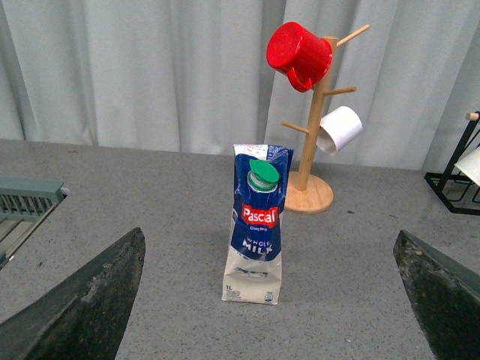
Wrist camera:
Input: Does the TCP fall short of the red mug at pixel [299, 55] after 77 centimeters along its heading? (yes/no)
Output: No.
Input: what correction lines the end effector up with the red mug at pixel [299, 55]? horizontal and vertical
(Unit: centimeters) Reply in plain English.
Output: 7.1 centimeters to the right and 2.0 centimeters up.
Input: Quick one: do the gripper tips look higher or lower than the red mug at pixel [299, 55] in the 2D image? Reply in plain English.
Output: In the 2D image, the gripper tips appear lower than the red mug at pixel [299, 55].
